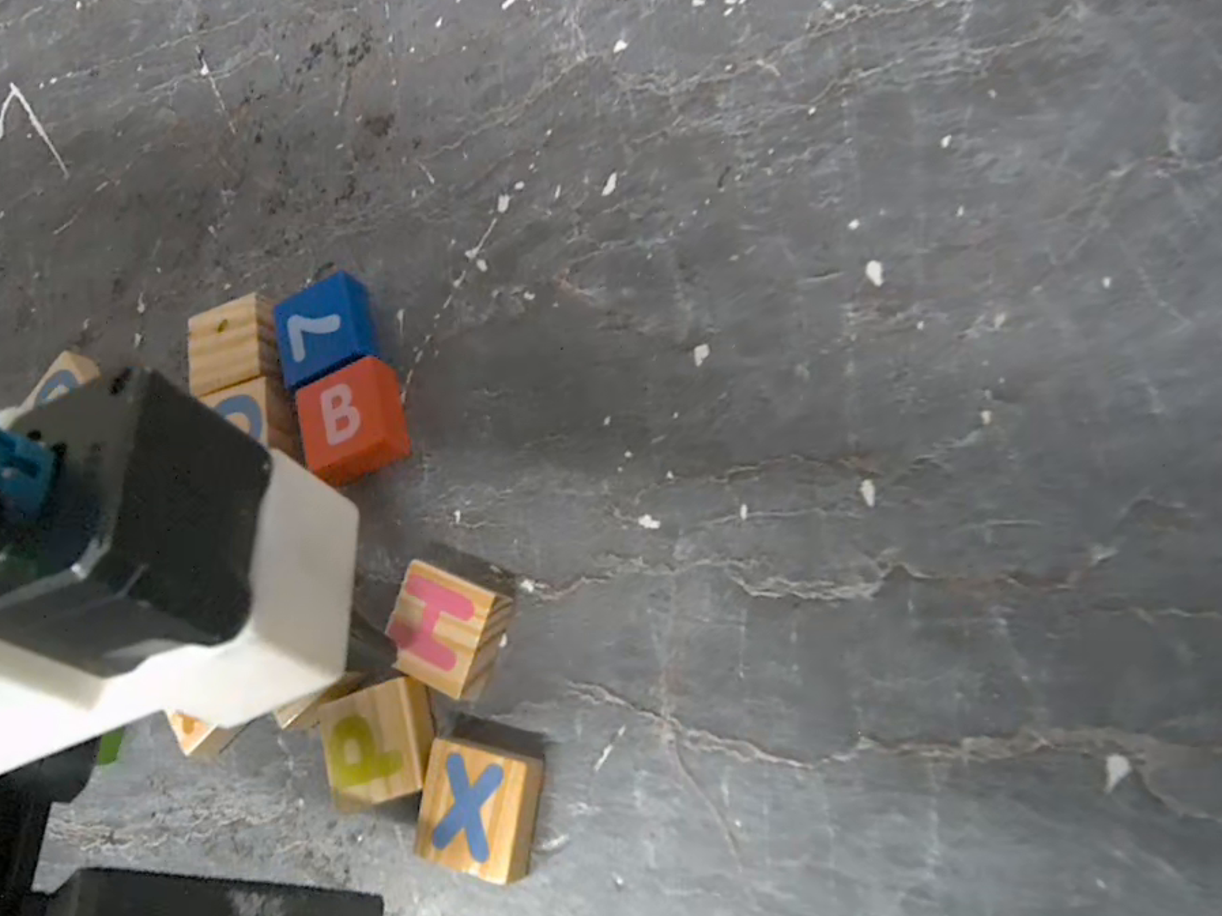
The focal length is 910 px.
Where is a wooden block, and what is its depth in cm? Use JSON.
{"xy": [372, 727], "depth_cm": 26.3}
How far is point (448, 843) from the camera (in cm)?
24.8
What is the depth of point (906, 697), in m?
0.23
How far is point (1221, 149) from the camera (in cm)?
22.3
